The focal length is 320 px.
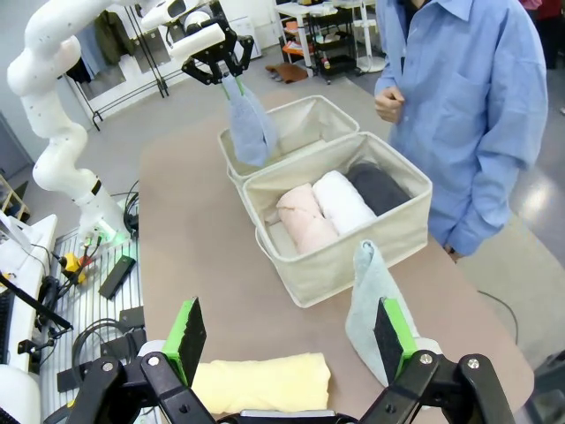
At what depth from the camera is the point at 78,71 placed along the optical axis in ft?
10.391

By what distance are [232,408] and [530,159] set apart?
65.1 centimetres

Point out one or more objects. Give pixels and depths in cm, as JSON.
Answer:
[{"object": "yellow roll", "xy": [266, 382], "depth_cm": 40.5}]

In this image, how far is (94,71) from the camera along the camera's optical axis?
323.3 cm

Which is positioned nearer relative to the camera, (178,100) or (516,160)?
(516,160)

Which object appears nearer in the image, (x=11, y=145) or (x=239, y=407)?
(x=239, y=407)

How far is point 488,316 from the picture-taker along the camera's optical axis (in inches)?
17.67

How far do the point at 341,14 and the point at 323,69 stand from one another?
1.937ft

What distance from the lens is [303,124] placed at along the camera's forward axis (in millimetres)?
805

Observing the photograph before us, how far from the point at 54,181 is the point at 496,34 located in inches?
43.07

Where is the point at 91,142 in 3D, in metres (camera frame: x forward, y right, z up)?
(3.465, -2.416, 0.969)

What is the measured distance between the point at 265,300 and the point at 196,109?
10.054ft

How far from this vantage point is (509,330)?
1.165 meters

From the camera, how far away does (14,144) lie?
3444mm

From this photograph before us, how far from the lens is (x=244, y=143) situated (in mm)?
591

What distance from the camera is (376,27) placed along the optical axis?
2.830 meters

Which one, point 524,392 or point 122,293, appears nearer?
point 524,392

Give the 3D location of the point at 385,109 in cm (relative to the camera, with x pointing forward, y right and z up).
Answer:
(67.5, 23.2, 25.1)
